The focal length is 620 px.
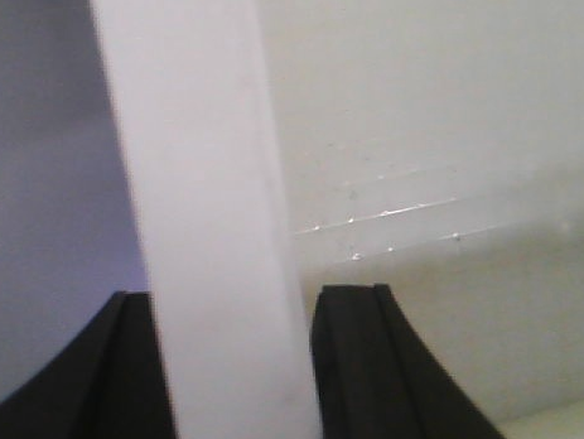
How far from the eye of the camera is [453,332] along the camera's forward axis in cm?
32.7

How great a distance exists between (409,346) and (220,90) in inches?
1.92

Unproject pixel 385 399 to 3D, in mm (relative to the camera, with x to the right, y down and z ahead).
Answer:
(12, 23, 85)

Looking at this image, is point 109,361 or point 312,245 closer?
point 109,361

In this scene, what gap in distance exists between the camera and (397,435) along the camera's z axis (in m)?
0.079

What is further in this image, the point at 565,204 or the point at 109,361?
the point at 565,204

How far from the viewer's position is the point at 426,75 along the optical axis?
0.994ft

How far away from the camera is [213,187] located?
8.0 centimetres

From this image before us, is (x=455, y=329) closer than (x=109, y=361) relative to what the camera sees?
No

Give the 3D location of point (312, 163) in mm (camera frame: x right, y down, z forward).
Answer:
(10, -27, 303)

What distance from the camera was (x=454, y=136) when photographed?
0.311 metres

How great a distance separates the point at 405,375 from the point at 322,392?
1.2cm

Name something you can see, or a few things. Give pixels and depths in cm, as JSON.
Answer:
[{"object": "white strip", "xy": [189, 150], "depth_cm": 7.9}]

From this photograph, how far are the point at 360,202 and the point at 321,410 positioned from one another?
0.221 m

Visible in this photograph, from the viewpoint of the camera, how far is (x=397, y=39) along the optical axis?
11.70 inches

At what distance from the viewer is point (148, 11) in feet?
0.249

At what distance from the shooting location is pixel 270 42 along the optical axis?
0.287 m

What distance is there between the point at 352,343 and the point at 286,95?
21.4 cm
